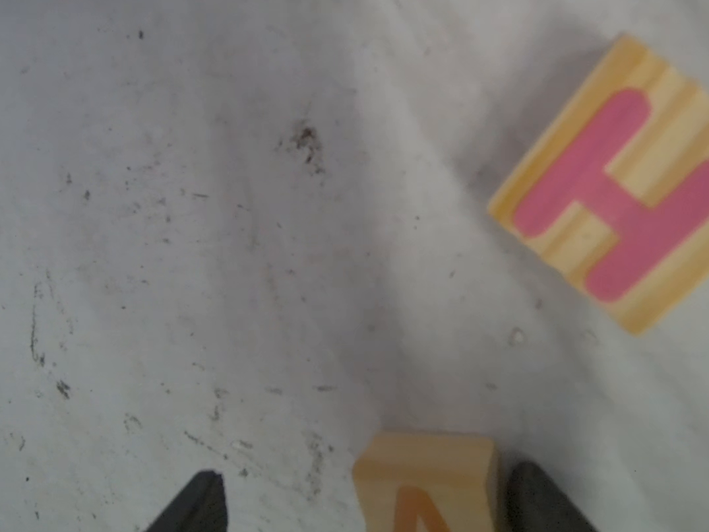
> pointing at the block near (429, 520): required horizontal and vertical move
To face the block near (429, 520) head-on, the hand should translate 0.5 in right and 0.0 in down.
